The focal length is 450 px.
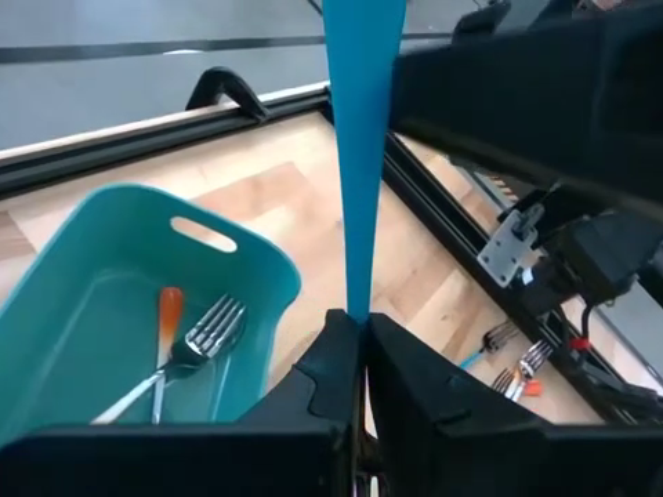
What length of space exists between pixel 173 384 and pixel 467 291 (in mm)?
368

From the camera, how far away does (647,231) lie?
459 mm

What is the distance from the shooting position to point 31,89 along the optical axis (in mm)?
1458

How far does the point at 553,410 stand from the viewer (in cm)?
49.9

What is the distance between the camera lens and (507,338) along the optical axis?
1.727 feet

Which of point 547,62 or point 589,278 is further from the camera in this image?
point 589,278

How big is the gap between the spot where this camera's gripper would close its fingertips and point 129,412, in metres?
0.22

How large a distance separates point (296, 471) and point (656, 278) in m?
0.94

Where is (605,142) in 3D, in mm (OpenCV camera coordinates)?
(48, -19, 80)

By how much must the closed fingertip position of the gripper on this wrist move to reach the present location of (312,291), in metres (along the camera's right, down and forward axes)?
(-0.025, 0.020, 0.305)

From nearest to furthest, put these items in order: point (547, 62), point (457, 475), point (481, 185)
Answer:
point (457, 475)
point (547, 62)
point (481, 185)

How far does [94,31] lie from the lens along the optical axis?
1787 mm

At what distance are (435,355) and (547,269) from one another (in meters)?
0.51

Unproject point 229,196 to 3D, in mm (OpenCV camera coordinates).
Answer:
(-97, -50, 428)

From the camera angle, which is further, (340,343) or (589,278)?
(589,278)

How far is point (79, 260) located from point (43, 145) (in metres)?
0.12

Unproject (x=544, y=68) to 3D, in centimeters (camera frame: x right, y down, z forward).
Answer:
(3.6, -3.1, 7.6)

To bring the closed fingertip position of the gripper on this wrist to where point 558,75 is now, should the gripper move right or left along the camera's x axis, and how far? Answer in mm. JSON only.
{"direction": "right", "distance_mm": 31}

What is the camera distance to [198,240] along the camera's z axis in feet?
1.03

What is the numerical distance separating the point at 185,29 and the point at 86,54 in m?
0.59

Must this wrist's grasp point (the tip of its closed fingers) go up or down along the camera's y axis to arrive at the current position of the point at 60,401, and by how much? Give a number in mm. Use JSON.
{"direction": "down", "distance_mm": 69}

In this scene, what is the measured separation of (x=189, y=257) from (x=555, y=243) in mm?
402

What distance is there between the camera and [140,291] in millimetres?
319

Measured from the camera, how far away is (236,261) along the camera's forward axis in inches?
12.75

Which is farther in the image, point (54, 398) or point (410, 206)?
point (410, 206)

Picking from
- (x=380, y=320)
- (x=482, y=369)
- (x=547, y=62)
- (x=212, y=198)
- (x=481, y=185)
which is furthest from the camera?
(x=481, y=185)

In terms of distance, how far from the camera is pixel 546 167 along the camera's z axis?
0.08m
